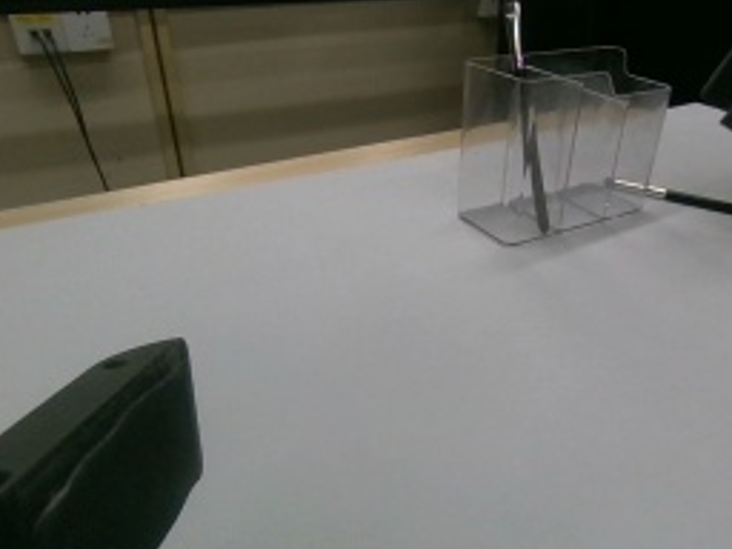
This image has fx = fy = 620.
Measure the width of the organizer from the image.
130 mm
